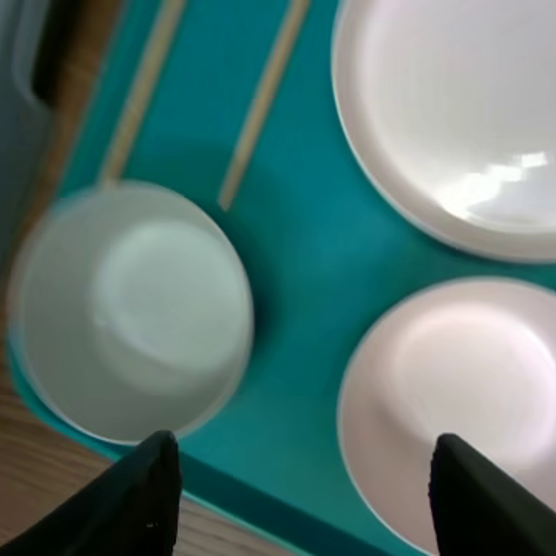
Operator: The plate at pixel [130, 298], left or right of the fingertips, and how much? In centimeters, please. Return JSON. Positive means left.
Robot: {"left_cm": 8.6}
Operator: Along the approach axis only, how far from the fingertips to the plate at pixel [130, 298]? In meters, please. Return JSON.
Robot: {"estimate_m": 0.147}
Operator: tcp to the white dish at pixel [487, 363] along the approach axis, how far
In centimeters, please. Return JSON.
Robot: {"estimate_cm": 10.9}
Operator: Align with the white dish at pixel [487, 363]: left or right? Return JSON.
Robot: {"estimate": "right"}
